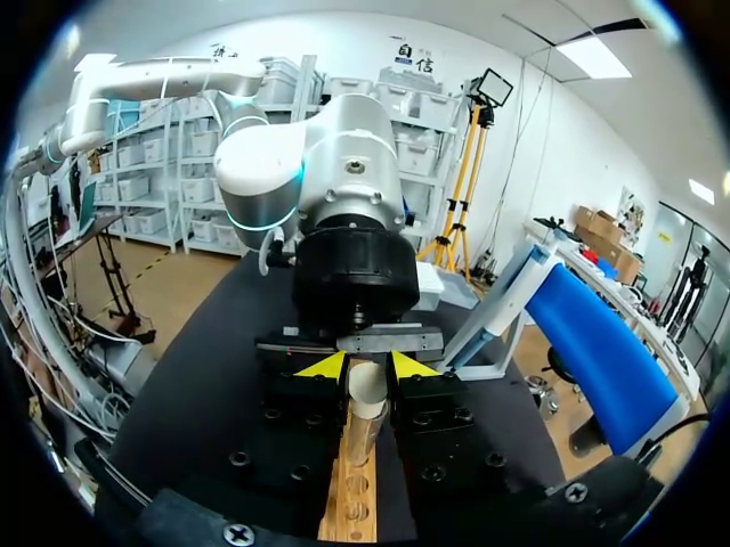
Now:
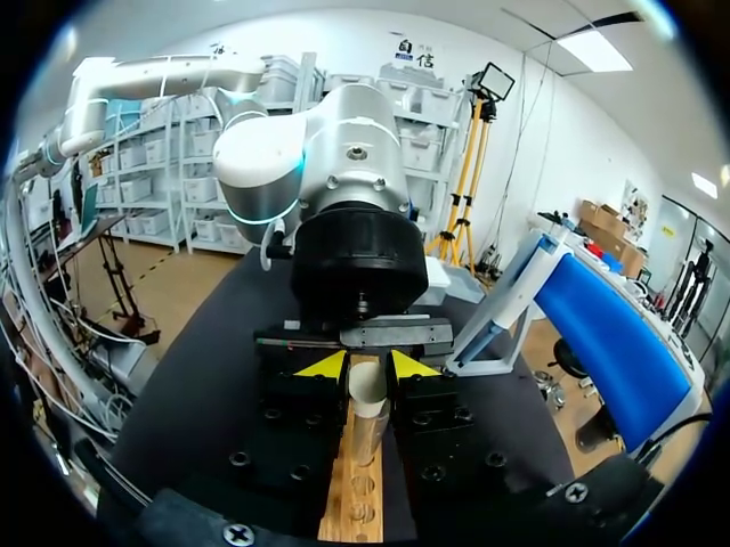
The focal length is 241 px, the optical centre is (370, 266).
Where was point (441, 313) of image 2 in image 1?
[434, 320]
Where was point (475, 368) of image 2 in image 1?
[467, 373]
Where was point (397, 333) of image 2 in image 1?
[390, 340]
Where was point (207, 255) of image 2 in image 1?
[204, 256]
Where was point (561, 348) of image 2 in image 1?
[554, 354]
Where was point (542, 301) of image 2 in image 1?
[532, 309]
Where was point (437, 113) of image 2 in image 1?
[435, 118]
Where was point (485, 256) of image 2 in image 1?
[480, 261]
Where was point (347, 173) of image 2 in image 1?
[345, 187]
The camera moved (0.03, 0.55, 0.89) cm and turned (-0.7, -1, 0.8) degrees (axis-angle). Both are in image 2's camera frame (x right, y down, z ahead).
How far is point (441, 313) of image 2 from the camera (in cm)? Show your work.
Match in image 1: (434, 320)
Lens distortion: small
Without the rotation = (434, 320) rotated by (0.7, 1, -0.8) degrees = (439, 316)
Shift in y = 316 - 313 = 3 px, too small to triangulate
Estimated depth ≈ 52.2 cm
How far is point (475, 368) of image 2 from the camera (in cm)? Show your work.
Match in image 1: (467, 373)
Lens distortion: too large to triangulate
Estimated depth ≈ 37.2 cm
